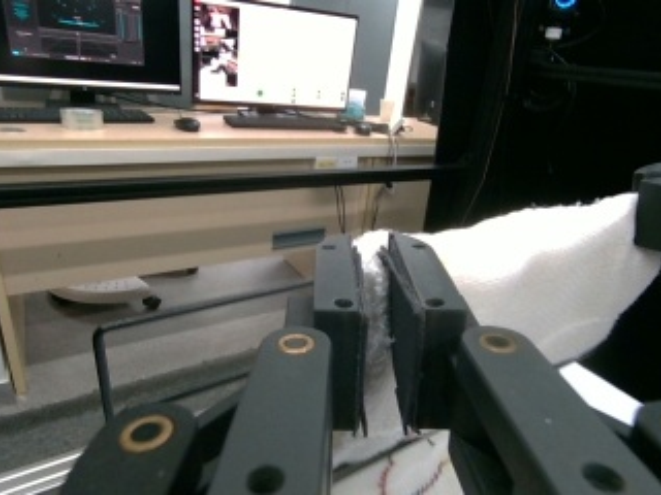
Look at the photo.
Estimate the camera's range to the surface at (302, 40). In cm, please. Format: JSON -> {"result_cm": 161.0}
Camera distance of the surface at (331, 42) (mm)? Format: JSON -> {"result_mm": 1661}
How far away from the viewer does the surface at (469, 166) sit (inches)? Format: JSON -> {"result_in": 55.8}
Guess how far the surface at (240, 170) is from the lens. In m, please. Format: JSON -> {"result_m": 1.342}
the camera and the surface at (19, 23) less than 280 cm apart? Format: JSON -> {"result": true}
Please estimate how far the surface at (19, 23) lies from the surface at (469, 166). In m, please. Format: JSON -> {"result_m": 1.383}
